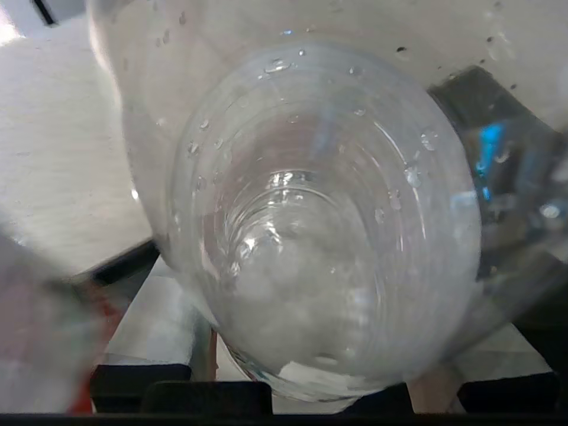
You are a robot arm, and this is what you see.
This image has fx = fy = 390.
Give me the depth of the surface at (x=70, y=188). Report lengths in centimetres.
Estimated at 25.7 cm.
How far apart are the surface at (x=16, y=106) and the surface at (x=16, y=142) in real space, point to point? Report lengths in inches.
It's about 1.4 in.
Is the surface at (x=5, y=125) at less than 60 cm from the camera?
yes
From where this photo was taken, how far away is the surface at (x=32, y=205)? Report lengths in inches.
Its depth is about 9.9 in.
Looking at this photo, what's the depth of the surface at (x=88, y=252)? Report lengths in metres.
0.241 m.
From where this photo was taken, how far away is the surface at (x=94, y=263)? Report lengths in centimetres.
The camera is 23.9 cm from the surface at (x=94, y=263).
